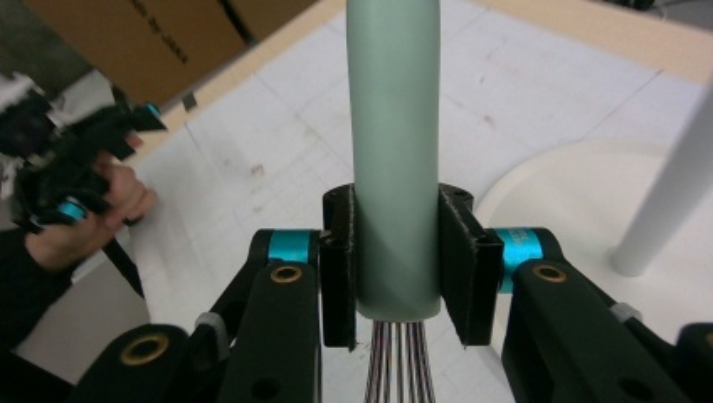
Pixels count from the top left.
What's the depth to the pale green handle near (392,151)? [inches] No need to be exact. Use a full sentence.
Along the camera's viewing axis, the pale green handle near (392,151) is 3 in out.
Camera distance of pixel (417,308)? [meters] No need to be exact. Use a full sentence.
From the lens, pixel (417,308) is about 0.09 m away.
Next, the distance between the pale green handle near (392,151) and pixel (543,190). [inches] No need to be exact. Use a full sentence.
Measured in 3D, the distance from the pale green handle near (392,151) to pixel (543,190) is 10 in.
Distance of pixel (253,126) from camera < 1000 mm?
Yes
